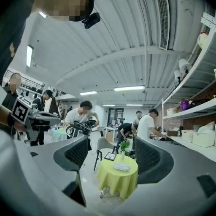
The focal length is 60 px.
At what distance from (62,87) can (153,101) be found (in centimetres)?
707.2

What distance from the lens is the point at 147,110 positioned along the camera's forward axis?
496.4 centimetres

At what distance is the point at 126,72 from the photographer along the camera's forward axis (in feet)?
6.804

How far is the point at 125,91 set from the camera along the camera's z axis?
3749mm

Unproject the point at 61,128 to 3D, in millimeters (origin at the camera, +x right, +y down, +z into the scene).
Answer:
(-1552, 703, 1837)

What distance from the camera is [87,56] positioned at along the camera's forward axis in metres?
1.565

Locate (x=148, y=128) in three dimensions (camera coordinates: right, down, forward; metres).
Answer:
(0.863, 0.450, 1.186)

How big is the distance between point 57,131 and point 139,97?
192.55 inches

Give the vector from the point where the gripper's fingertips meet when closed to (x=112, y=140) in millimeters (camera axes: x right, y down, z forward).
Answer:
(269, 1882, 3393)

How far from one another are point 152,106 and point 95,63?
5327mm

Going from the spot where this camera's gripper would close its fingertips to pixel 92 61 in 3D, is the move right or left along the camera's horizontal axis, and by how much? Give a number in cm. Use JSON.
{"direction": "left", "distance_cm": 49.7}

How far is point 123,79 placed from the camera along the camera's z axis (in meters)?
2.534

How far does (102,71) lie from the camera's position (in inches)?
87.22

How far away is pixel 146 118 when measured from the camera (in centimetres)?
125.7

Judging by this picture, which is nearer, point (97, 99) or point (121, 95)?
point (121, 95)

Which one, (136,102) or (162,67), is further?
(136,102)

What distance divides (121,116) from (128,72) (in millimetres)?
3697

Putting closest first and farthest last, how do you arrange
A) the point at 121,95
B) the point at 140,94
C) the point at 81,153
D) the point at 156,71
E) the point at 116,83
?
the point at 81,153 → the point at 156,71 → the point at 116,83 → the point at 140,94 → the point at 121,95

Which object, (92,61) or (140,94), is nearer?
(92,61)

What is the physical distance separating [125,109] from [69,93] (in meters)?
4.926

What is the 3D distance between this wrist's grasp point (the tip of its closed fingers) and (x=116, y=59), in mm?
2141

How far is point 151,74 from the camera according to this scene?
1888 mm

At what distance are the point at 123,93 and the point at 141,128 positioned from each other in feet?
10.541

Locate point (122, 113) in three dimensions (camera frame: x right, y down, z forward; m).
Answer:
(1.183, 0.446, 5.210)

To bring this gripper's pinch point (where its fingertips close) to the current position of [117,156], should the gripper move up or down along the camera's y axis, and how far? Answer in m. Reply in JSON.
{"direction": "down", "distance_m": 0.784}

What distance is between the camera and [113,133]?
142.55 inches

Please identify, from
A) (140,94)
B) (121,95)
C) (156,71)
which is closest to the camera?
(156,71)
